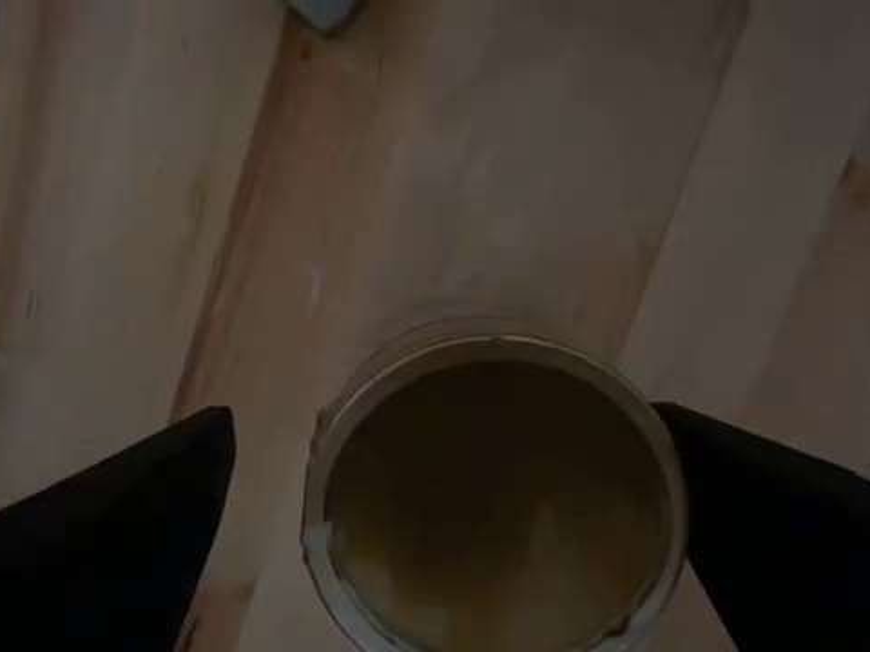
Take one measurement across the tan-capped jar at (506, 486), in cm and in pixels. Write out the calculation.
Real size: about 5.9 cm
Edges: (305, 486), (682, 486)
Apparent size = 682 - 305 = 377 px
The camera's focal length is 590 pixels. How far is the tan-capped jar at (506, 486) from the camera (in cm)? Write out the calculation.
Distance = focal length * real size / apparent size = 590 * 5.9 / 377 = 9.2 cm
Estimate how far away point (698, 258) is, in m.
0.19
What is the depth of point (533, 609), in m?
0.09
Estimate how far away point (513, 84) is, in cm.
18.5
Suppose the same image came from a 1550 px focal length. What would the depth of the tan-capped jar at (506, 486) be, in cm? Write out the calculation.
Distance = focal length * real size / apparent size = 1550 * 5.9 / 377 = 24.3 cm
